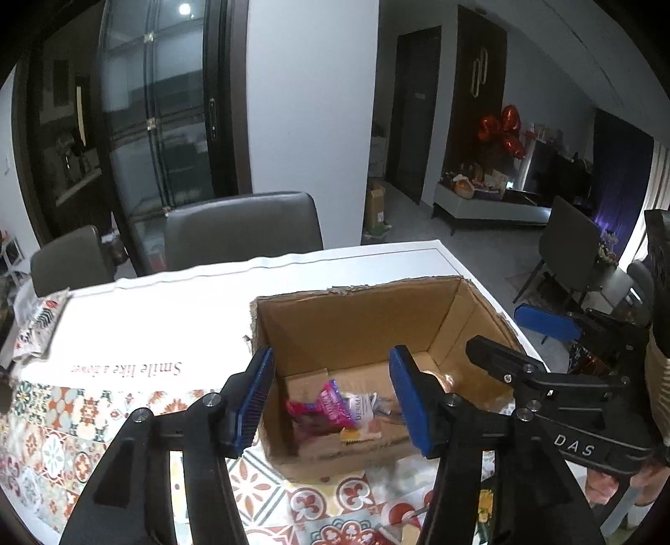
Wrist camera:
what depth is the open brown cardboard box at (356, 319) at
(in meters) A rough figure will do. 0.27
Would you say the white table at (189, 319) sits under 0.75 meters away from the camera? yes
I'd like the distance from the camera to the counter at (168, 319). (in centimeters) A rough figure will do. 39
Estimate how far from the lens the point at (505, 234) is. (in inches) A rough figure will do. 91
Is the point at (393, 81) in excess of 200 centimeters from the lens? yes
